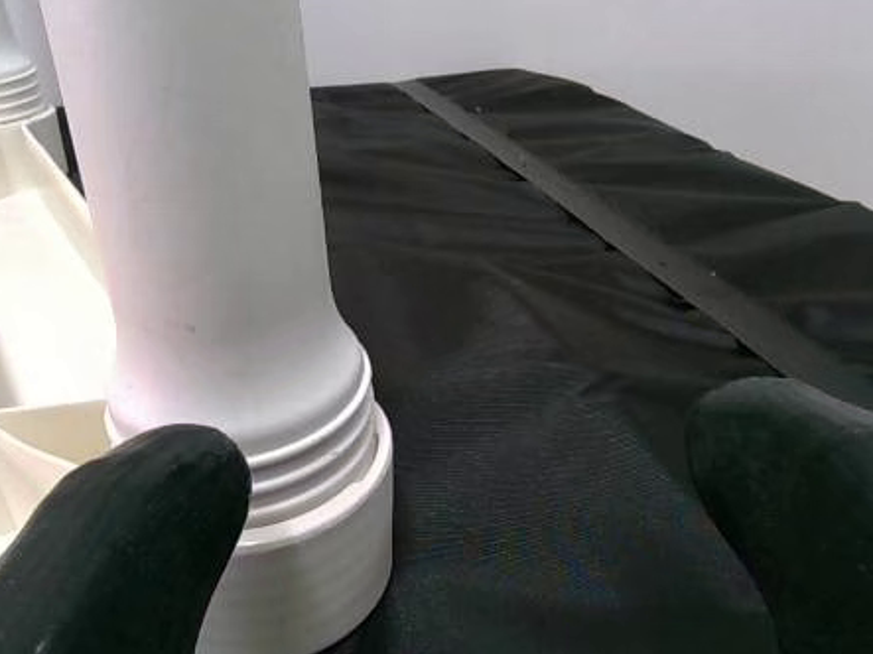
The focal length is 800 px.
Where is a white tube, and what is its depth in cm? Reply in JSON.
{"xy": [170, 4], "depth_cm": 9.7}
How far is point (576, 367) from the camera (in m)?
0.246
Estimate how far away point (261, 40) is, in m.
0.104
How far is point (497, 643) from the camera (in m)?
0.155
